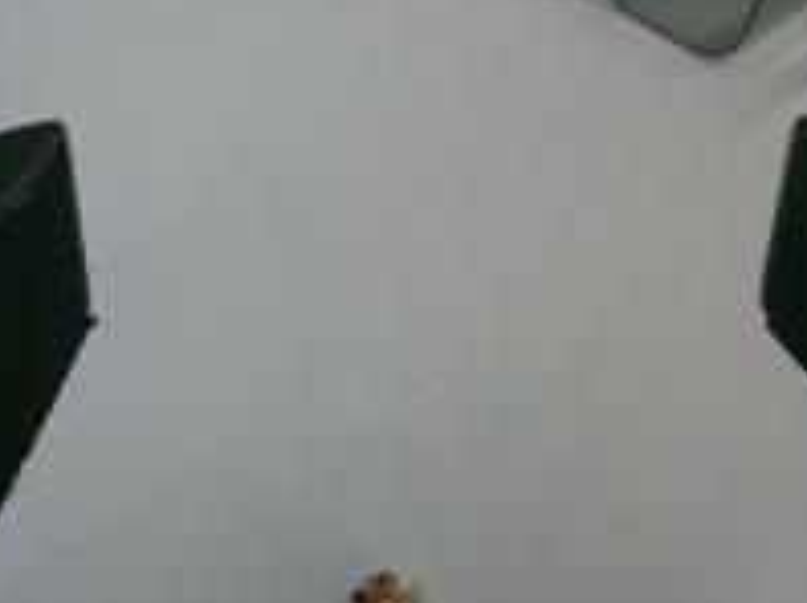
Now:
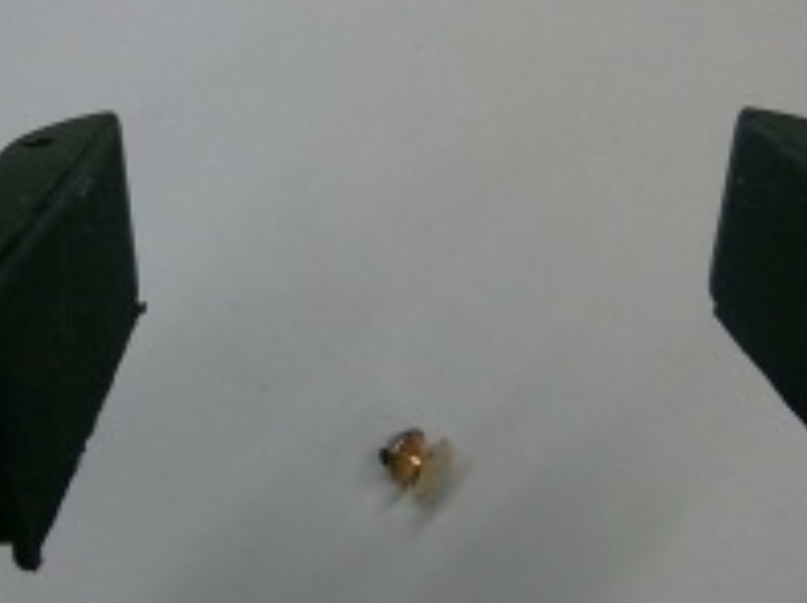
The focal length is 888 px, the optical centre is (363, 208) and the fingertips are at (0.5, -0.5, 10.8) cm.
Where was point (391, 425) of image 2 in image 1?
[364, 568]
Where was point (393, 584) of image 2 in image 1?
out of view
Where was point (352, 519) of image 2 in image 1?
out of view
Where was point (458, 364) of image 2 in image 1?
[435, 513]
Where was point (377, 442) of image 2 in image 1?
[350, 584]
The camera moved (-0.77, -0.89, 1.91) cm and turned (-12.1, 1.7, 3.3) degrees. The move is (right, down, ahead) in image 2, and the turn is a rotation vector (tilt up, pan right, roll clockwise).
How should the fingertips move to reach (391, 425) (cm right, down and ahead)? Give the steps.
Match in image 1: (364, 568)
Lens distortion: small
Without the rotation = (364, 568) rotated by (12.1, -1.7, -3.3) degrees = (353, 364)
Shift in y = 364 - 425 = -61 px
Pixels from centre = 364 - 208 = 156 px
Depth = (focal length · move down - pixels from centre · move ahead) / shift = (888 · (-0.89) - 156 · 1.91) / (-61) = (-790.32 - 297.96) / (-61) = -1088.28 / (-61) = 17.8 cm
Right of the camera = (x - centre x) · depth / focal length = (391 - 363) · 17.8 / 888 = 0.6 cm
Down from the camera = (y - centre y) · depth / focal length = (425 - 208) · 17.8 / 888 = 4.3 cm
From the fingertips = (right, down, depth) - fingertips = (0.6, 4.3, 17.8) - (0.5, -0.5, 10.8) = (0.1, 4.8, 7.0) cm
Is that point where the fingertips would close? no
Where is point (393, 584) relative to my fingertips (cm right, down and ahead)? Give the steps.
Match in image 1: out of view, so can't triangulate
Depth by eye ≈ 16.8 cm
Right of the camera = (x - centre x) · depth / focal length = (393 - 363) · 16.8 / 888 = 0.6 cm
Down from the camera = (y - centre y) · depth / focal length = (584 - 208) · 16.8 / 888 = 7.1 cm
From the fingertips = (right, down, depth) - fingertips = (0.6, 7.1, 16.8) - (0.5, -0.5, 10.8) = (0.1, 7.6, 6.0) cm
Is that point where the fingertips would close? no
